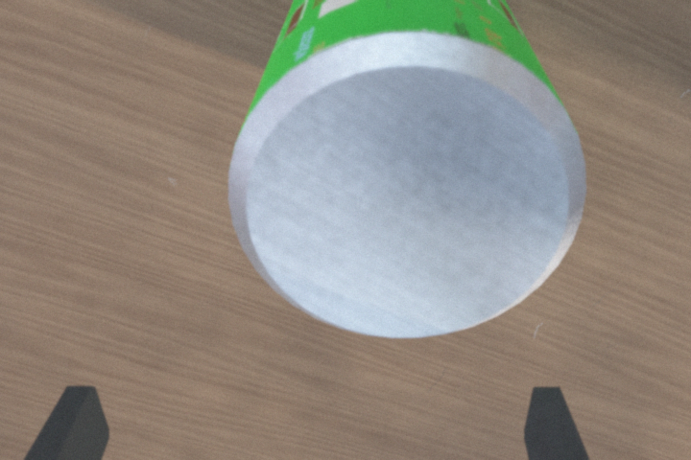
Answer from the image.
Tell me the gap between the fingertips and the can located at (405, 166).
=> 0.059 m
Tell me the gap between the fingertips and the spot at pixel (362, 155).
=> 0.059 m
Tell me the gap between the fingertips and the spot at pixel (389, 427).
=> 0.206 m
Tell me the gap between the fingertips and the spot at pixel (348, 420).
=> 0.201 m
